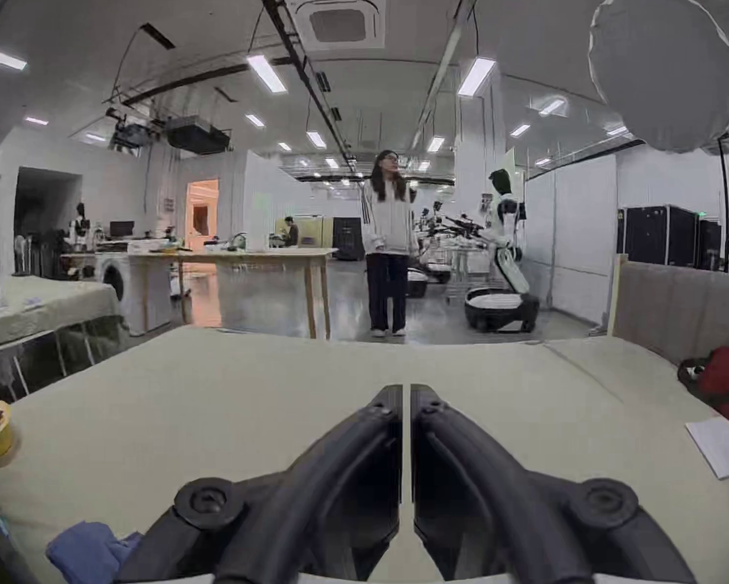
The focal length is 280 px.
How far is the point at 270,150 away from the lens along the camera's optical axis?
752.6 centimetres

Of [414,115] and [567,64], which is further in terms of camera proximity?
[414,115]

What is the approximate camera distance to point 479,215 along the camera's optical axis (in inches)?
212.70

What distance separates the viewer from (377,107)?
714.5 cm

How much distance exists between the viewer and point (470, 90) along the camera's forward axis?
364.1cm

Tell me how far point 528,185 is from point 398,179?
249.6 centimetres

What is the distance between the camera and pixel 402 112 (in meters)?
7.227

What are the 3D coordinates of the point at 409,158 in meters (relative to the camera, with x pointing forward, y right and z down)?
(7.800, 1.316, -4.098)

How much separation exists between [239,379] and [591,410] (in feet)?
3.168

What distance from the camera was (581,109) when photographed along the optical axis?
4.969 m

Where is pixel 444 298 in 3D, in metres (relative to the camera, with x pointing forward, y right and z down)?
(3.859, 1.128, 0.107)

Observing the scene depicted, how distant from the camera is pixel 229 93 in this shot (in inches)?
231.91

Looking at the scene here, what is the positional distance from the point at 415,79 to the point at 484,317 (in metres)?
6.398

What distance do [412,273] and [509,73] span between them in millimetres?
5763

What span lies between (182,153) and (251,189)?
2.659 metres

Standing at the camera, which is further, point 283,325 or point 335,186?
point 335,186

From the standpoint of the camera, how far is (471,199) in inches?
212.61

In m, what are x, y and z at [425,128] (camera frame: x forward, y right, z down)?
(6.798, 1.629, -4.603)

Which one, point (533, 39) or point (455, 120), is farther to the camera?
point (455, 120)

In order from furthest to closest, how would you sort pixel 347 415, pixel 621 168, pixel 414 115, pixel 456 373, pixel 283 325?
pixel 414 115, pixel 621 168, pixel 283 325, pixel 456 373, pixel 347 415

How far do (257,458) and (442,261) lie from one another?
5201mm

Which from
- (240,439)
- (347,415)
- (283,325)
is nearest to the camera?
(240,439)

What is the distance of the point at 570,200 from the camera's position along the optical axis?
247.4 centimetres
